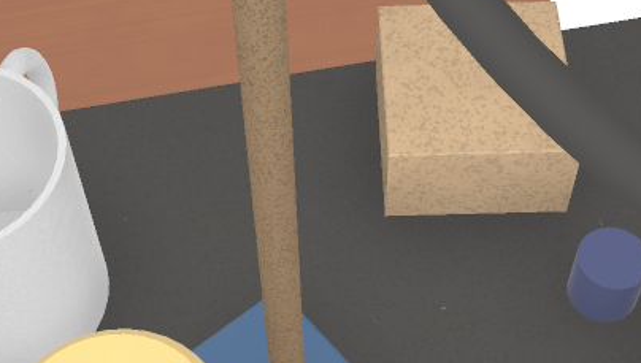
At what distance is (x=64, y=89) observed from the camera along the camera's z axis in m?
1.07

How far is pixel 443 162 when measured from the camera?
52.6 cm

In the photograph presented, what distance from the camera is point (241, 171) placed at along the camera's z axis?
57.5 cm

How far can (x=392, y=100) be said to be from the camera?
538mm

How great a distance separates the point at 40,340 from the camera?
495 millimetres

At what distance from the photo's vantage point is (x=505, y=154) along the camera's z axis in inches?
20.56

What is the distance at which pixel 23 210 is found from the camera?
0.56 m
